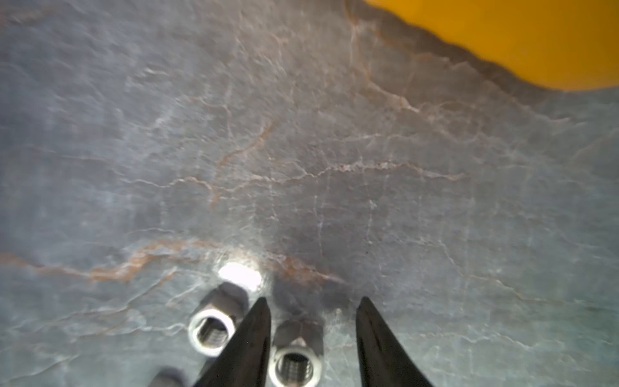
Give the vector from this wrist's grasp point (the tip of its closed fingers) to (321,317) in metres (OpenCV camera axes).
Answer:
(0.005, 0.007, 0.008)

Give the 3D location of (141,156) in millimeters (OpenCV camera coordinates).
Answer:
(-74, -13, 95)

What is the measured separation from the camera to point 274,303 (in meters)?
0.103

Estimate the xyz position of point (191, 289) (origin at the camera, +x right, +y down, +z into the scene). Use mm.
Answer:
(-56, 44, 102)

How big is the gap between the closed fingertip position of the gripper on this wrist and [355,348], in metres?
0.032

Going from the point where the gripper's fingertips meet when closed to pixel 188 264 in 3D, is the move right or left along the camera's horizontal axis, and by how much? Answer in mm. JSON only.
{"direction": "left", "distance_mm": 57}

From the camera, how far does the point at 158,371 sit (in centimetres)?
10.8

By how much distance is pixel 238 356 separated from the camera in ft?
0.212

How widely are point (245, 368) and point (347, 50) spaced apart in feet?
0.366

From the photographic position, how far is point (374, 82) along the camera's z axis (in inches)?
3.51

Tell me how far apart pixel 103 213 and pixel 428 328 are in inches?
6.26

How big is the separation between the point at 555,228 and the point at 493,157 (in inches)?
1.69

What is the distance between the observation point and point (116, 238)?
0.100 metres

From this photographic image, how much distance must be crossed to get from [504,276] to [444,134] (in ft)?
0.223

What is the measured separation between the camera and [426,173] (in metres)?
0.094

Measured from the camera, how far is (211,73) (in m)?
0.090

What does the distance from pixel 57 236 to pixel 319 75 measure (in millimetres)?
137

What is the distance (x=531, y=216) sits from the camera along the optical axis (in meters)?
0.096

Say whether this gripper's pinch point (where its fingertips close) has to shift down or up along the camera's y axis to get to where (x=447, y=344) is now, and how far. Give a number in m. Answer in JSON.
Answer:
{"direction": "down", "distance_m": 0.019}

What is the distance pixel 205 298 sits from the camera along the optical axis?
103mm

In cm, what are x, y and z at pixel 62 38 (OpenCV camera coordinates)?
(-10.2, -5.7, 8.9)

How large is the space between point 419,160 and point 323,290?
70mm
